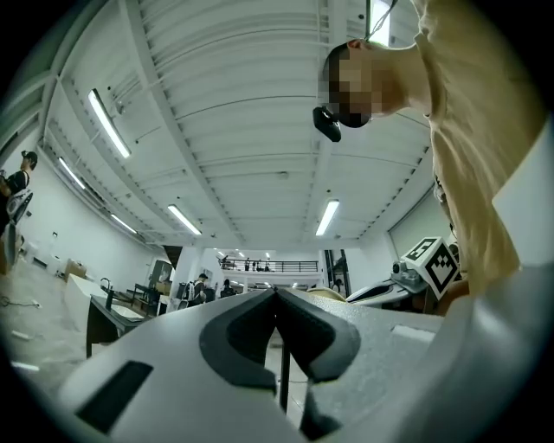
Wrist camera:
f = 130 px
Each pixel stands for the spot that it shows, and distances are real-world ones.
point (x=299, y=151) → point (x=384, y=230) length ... 2.9 metres
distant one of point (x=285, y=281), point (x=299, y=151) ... point (x=285, y=281)
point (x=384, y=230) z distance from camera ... 2.8 metres
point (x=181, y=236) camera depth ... 4.1 metres
